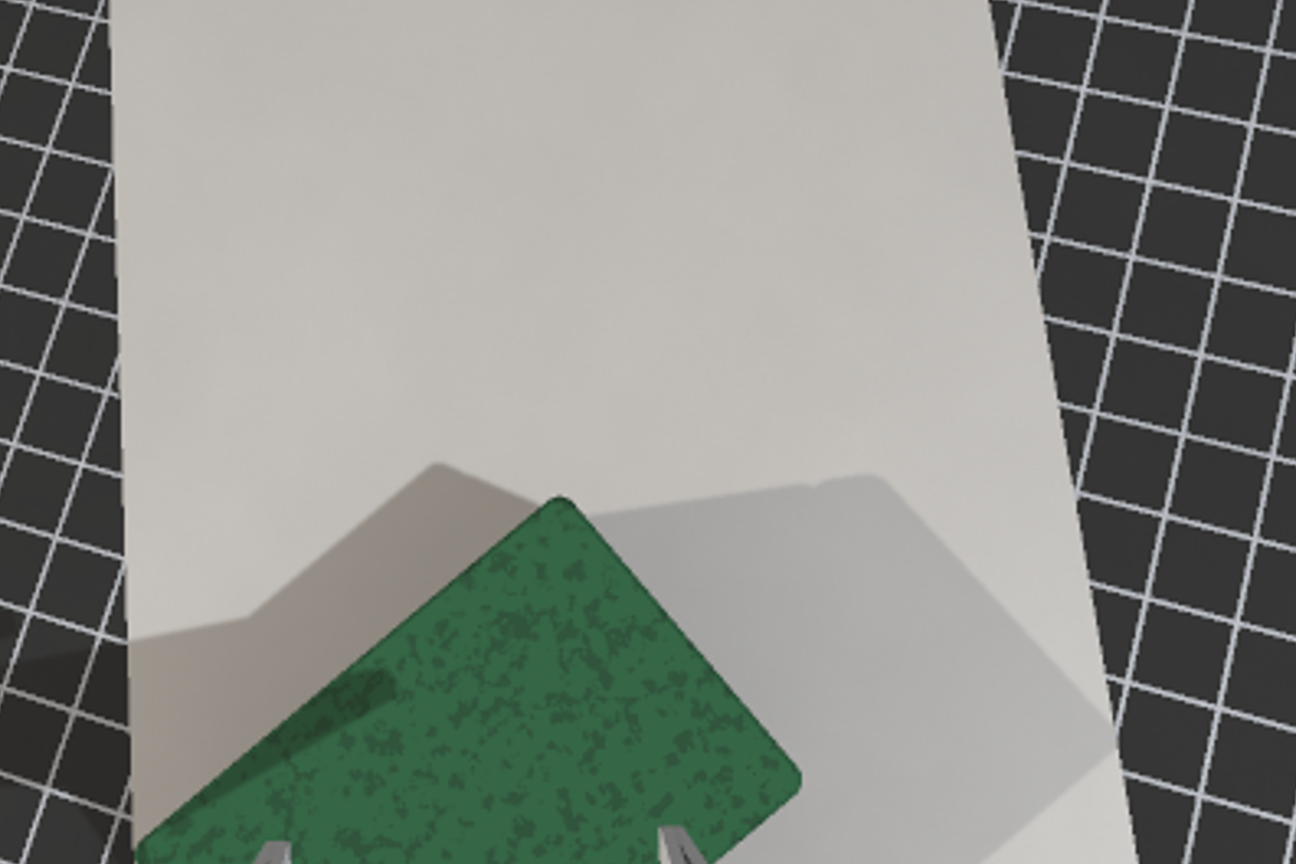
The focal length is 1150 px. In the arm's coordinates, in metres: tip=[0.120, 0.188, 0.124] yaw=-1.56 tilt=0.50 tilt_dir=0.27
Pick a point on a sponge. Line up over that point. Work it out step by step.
Sponge: at (472, 813)
Spot straight below the gripper: (521, 794)
Gap right in the picture ≈ -0.009 m
Gap up in the picture ≈ -0.003 m
Picture right, in the arm's axes = (cos(yaw), sin(yaw)) = (cos(-1.56), sin(-1.56)) = (0.011, -1.000)
Picture up, in the arm's axes = (-sin(yaw), cos(yaw)) = (1.000, 0.011)
Move = gap right × picture right + gap up × picture up = -0.009 × (0.011, -1.000) + (-0.003) × (1.000, 0.011) = (-0.003, 0.009) m
New position = tip + move = (0.120, 0.188) + (-0.003, 0.009) = (0.117, 0.197) m
Length of the move = √((-0.003)² + 0.009²) = 0.009 m
Lined up to begin with (within 0.02 m)? 0.009 < 0.02, so yes
